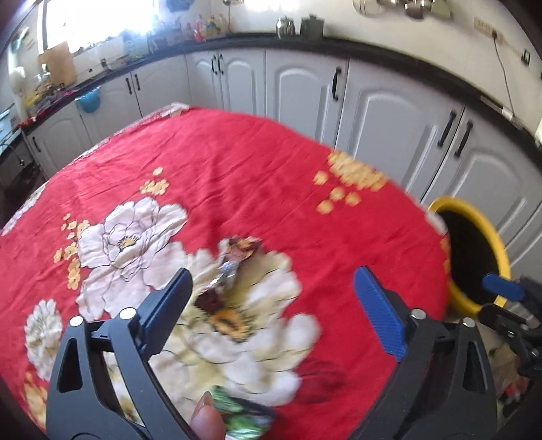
Under 200 cm from the camera, the spot at [196, 77]? yes
Under 50 cm from the camera, the spot at [186, 66]? no
Under 10 cm from the camera, the spot at [227, 225]? no
Under 20 cm from the camera, the spot at [179, 289]? yes
Under 40 cm from the camera, the spot at [245, 266]? yes
Under 28 cm from the camera, the spot at [334, 114]? no
